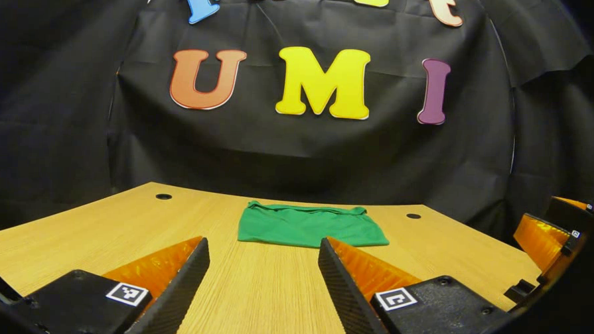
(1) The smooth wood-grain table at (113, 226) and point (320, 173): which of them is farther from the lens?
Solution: Point (320, 173).
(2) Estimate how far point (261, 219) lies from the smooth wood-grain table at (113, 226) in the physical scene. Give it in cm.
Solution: Around 37.7 cm.
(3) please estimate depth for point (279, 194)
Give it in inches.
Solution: Around 31.5 in.
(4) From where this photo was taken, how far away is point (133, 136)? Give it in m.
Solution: Around 0.701 m.
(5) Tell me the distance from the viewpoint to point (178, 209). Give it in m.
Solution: Around 0.522 m.
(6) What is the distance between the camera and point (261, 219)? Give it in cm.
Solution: Around 54.0 cm.
